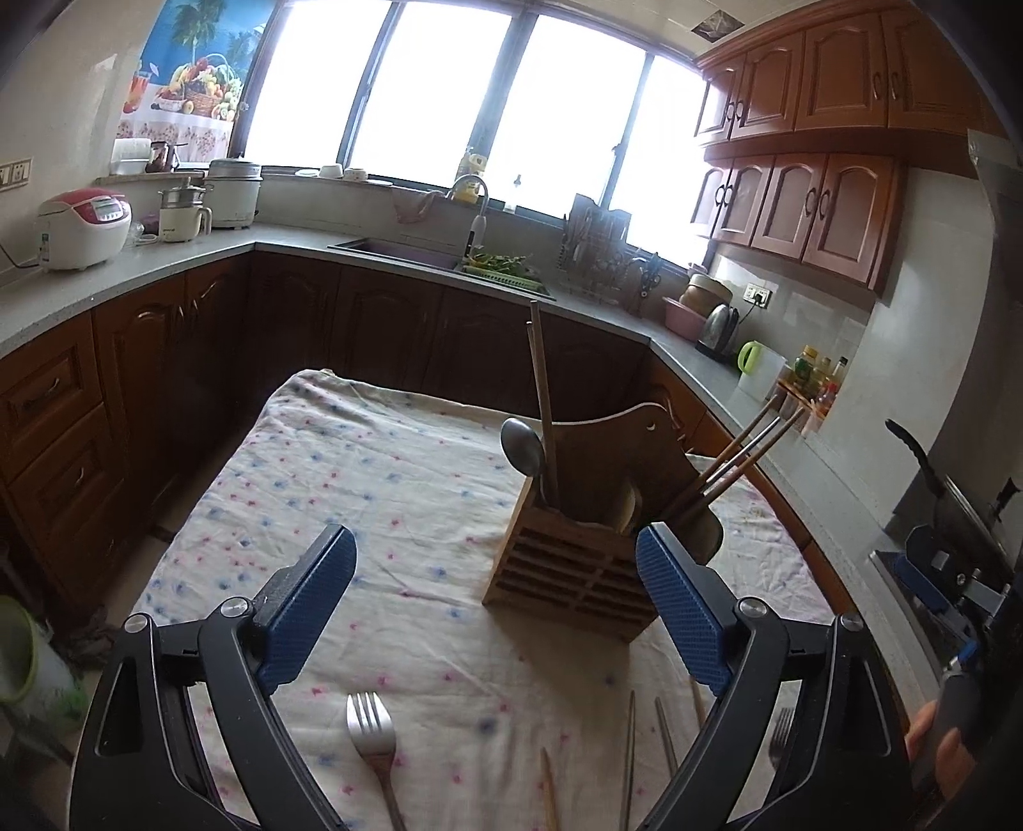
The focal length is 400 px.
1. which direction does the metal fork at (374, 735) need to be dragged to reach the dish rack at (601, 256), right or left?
Right.
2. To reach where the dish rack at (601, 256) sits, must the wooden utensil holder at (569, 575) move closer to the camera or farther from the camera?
Farther.
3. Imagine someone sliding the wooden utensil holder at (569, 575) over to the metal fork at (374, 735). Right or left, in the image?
Left.
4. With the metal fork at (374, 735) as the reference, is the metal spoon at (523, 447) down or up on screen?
Up.
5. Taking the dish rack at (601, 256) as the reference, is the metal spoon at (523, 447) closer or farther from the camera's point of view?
Closer.
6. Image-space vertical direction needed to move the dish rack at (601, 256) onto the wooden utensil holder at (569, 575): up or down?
Down.
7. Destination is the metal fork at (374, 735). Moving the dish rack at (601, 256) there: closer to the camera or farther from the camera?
Closer.
